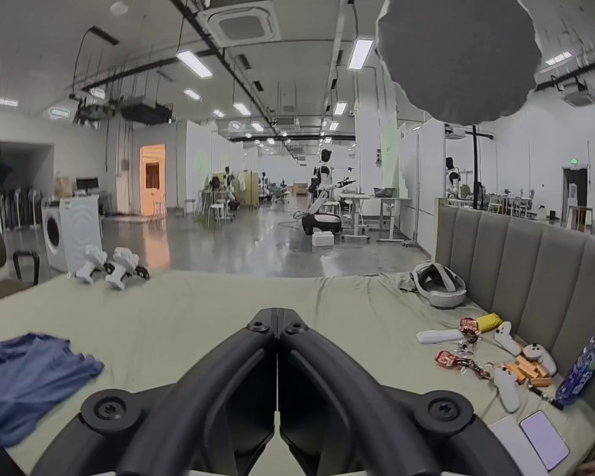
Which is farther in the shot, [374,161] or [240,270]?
[374,161]

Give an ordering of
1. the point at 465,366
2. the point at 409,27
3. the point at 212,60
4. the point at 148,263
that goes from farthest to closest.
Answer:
the point at 212,60 → the point at 148,263 → the point at 409,27 → the point at 465,366

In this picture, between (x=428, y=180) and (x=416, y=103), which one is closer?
(x=416, y=103)

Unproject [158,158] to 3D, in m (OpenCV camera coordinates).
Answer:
(-4.466, -2.511, 6.607)

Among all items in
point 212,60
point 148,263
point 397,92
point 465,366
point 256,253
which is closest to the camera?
point 465,366

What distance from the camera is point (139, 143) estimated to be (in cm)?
639.4

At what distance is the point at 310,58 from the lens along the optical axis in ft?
19.888

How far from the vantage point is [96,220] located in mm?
2194

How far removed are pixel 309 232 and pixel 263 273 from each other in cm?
189.8

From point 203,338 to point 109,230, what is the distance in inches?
217.16

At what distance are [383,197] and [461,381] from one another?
3673 mm

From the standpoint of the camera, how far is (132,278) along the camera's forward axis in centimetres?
100.7

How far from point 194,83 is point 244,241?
6.003 meters

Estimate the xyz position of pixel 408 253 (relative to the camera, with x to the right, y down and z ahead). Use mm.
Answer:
(1565, 249, 3215)

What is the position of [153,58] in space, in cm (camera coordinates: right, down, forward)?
(-405.8, -507.1, 472.9)

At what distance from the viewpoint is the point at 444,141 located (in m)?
2.279

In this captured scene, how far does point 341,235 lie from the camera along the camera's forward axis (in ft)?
13.495

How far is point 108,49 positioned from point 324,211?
24.743 feet

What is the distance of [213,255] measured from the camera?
10.594 feet

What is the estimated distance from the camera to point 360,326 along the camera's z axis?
29.38 inches

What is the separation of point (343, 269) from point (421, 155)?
6.690 ft

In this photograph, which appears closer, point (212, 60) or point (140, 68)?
point (140, 68)

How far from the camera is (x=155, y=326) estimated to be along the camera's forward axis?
0.664 meters
